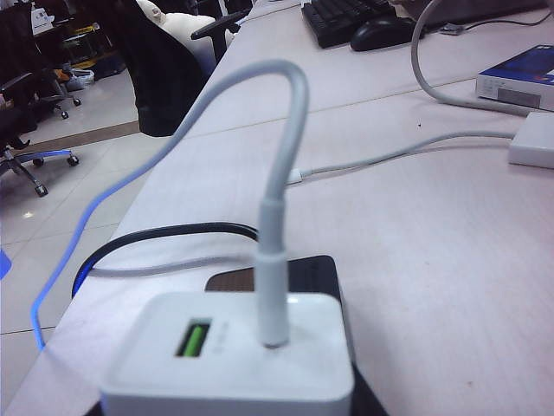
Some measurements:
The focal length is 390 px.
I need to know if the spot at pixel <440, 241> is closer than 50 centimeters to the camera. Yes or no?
yes
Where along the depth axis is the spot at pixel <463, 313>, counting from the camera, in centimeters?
It's roughly 19.9 centimeters from the lens.
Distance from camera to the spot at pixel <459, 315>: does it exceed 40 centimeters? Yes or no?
no
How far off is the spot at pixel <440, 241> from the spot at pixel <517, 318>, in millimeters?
~65 millimeters
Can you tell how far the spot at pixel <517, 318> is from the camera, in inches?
7.4 inches or so.
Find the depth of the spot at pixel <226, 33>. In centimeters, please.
It's roughly 178.7 centimeters from the lens.
